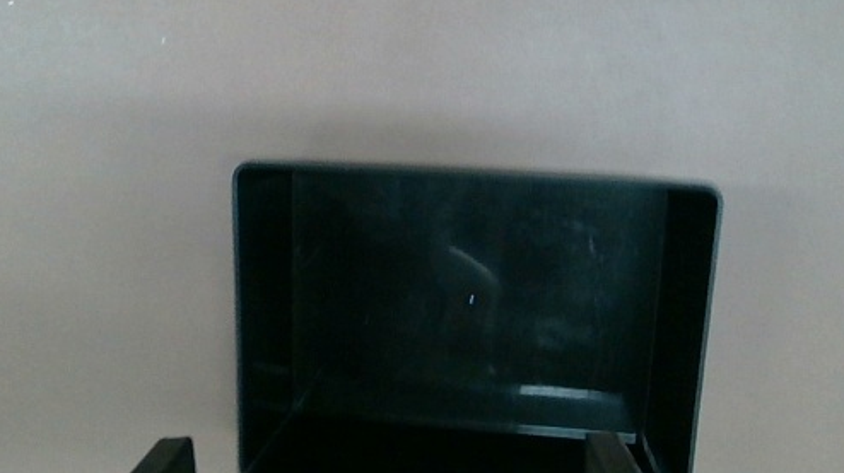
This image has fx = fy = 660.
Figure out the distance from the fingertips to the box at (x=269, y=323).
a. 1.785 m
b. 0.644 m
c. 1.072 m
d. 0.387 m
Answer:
d
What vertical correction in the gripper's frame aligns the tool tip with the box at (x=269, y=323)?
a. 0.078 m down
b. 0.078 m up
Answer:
a
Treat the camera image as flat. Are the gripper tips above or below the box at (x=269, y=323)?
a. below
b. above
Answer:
a
